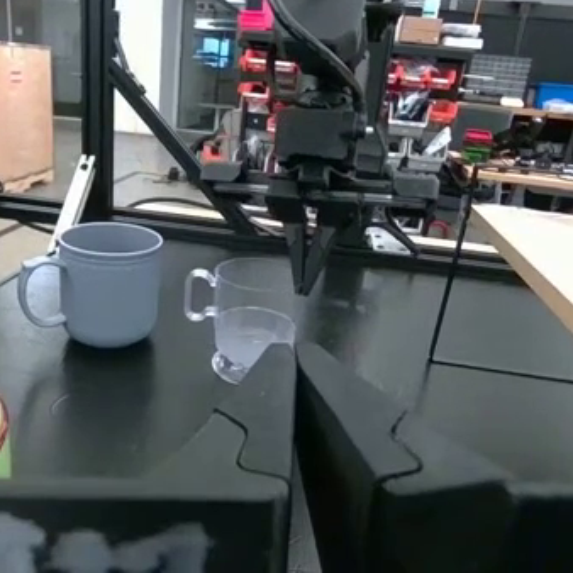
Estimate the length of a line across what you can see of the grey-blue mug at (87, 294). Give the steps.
Physical span: about 10.7 cm
Endpoints: (84, 343), (93, 223)
Span in the image = sqrt((93 - 84)^2 + (343 - 223)^2) = 120 px
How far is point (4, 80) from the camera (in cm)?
355.1
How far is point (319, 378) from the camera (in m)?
0.086
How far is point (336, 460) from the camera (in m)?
0.074
